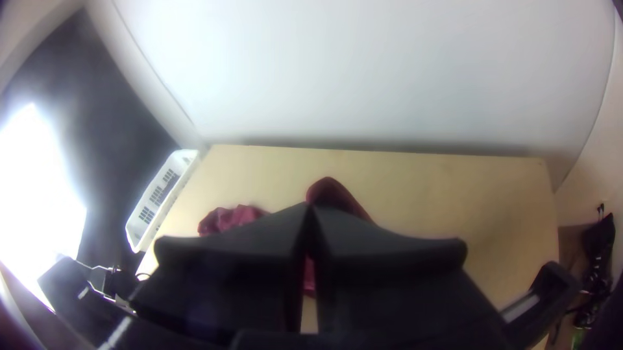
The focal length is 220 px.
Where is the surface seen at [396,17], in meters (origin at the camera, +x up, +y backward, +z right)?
(0.287, -0.401, 0.185)

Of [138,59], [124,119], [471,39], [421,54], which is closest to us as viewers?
[471,39]

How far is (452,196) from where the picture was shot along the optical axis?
1.355ft

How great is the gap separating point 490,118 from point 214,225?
0.864 m

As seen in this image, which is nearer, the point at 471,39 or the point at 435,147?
the point at 471,39

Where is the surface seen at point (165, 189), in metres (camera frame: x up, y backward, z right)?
(-0.237, -1.076, -0.846)

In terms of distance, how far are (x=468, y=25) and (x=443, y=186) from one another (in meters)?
0.369

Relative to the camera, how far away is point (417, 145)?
665 millimetres

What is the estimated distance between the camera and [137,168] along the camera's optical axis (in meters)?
1.351

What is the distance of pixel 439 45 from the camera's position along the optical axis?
40.5cm

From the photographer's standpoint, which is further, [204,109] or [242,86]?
[204,109]

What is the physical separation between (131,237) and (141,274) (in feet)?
0.922

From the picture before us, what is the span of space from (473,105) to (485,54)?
15.3 cm

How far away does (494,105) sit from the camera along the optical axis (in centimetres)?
43.9

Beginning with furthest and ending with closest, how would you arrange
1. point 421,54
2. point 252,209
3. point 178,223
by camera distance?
point 178,223 → point 252,209 → point 421,54

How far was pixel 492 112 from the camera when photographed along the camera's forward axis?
0.454 m

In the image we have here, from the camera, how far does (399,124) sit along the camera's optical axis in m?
0.634

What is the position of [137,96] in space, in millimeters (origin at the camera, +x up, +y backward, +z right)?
(416, -1343, -1398)

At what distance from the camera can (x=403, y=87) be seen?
0.535m

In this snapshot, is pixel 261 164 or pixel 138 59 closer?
pixel 261 164

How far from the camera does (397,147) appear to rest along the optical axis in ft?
2.327

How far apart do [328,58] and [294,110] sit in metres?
0.259

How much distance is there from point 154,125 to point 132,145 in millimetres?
256
